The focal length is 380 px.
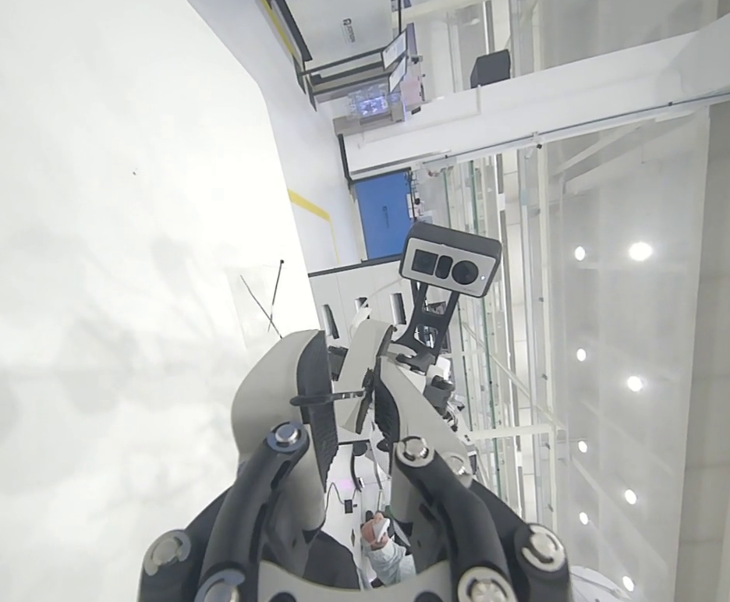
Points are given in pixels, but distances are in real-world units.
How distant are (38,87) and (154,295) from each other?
0.457 ft

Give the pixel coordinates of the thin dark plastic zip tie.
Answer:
(328,397)

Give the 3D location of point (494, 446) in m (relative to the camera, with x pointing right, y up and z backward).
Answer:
(2.035, -2.274, -5.175)

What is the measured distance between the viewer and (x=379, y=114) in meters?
4.105

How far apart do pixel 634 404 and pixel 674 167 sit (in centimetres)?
233.6

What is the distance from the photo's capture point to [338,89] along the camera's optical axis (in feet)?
11.365

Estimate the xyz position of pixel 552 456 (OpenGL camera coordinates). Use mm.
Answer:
(2736, -2263, -4817)

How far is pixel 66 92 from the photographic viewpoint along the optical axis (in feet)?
0.832

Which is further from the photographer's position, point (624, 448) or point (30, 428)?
point (624, 448)

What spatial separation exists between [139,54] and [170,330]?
0.247 metres

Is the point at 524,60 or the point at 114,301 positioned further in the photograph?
the point at 524,60

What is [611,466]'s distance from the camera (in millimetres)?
4082

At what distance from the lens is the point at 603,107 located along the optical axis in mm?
3330

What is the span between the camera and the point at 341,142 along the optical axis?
13.658 feet

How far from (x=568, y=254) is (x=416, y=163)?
2257 millimetres

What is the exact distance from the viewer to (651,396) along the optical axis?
3.538 m

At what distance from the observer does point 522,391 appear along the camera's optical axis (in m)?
5.086

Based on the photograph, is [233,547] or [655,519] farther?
[655,519]
